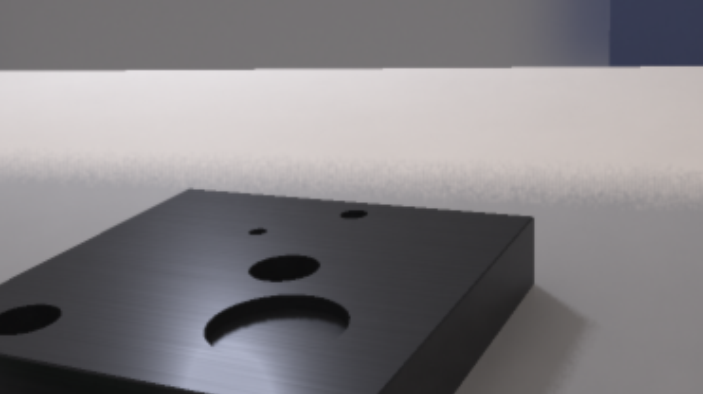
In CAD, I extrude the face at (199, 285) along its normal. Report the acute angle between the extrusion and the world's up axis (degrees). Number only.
0
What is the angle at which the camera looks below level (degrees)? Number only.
17
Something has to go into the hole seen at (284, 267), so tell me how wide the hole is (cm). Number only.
2
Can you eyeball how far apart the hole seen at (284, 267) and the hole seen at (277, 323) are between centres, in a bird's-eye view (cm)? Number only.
3
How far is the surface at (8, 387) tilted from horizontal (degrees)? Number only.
90
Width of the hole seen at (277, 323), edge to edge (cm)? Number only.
3
